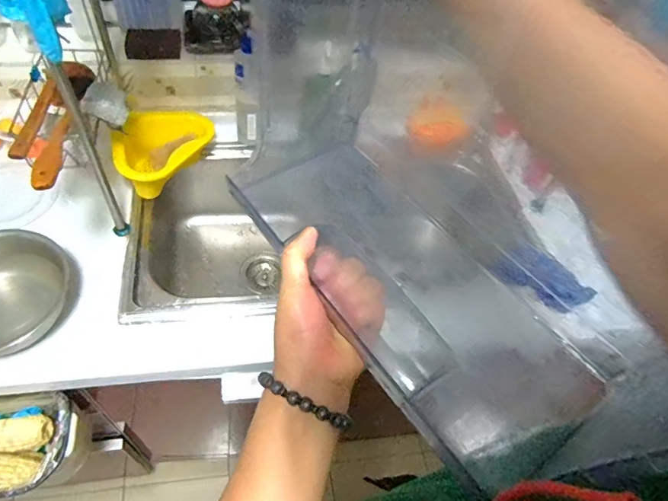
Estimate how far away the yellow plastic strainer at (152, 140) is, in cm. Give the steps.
Edges: (208, 117), (135, 192)
Actual span ~ 20.5 cm
Span in the image = sqrt((208 - 135)**2 + (192 - 117)**2) = 105 px
Focal length ~ 440 px
Distance = focal length * actual span / span in the image = 440 * 20.5 / 105 = 85.9 cm
